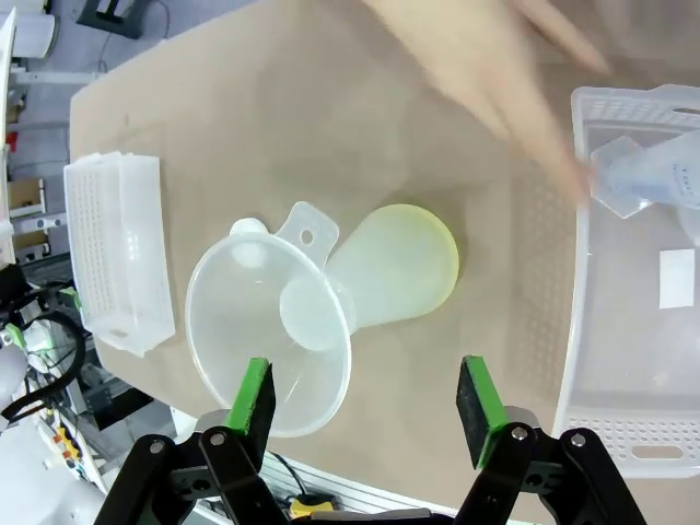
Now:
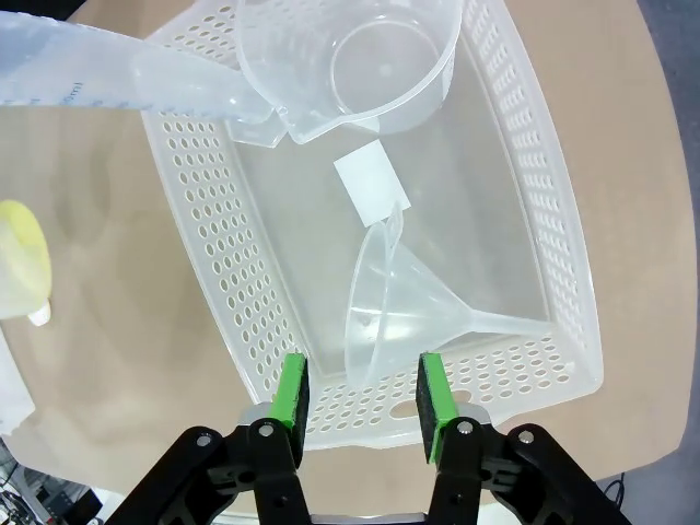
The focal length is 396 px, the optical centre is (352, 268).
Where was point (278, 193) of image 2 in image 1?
[609, 254]
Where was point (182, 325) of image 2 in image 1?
[455, 326]
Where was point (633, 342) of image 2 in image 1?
out of view
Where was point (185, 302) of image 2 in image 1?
[471, 308]
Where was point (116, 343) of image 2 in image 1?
hidden
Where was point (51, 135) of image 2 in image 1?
[349, 79]
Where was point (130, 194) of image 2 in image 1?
[452, 187]
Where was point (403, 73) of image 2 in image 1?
out of view
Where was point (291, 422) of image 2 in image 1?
on the gripper
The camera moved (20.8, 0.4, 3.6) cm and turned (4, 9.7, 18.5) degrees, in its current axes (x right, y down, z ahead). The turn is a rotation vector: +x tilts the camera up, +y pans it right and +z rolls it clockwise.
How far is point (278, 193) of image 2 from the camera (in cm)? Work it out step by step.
In image 1: (609, 254)
Lens distortion: too large to triangulate
Depth by eye: about 28.3 cm
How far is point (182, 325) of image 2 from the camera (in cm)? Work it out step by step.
In image 1: (455, 326)
Lens distortion: too large to triangulate
Depth by eye: about 33.7 cm
